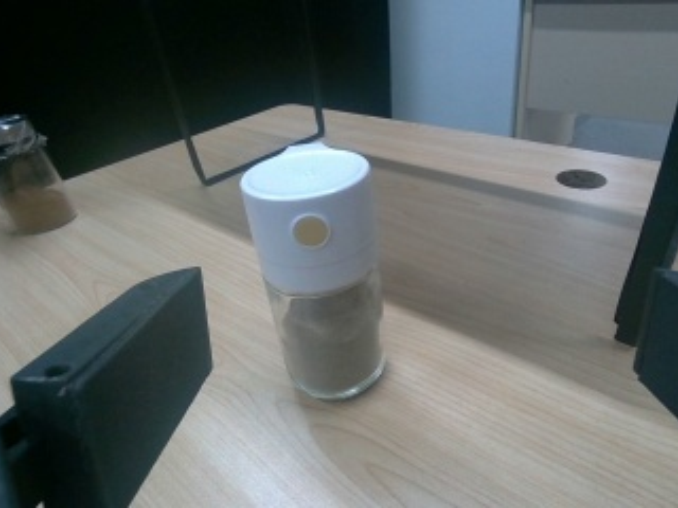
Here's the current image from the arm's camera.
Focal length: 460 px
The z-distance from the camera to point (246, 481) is 280 millimeters.
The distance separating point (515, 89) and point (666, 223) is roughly 1649 millimeters.
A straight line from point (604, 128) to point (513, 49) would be 646 millimeters long.
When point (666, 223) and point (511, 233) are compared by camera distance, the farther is point (511, 233).
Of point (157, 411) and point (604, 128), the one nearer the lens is point (157, 411).
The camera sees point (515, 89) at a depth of 1712 millimeters.
